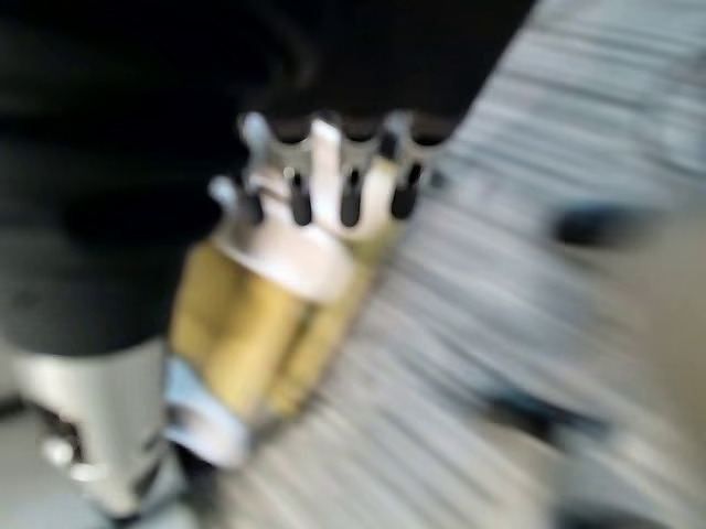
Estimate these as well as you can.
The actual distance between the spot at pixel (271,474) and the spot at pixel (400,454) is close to 43.4 cm.
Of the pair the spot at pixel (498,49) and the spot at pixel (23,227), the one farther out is the spot at pixel (23,227).
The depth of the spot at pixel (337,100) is 7.0 cm.
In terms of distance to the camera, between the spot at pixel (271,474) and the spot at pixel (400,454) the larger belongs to the spot at pixel (271,474).
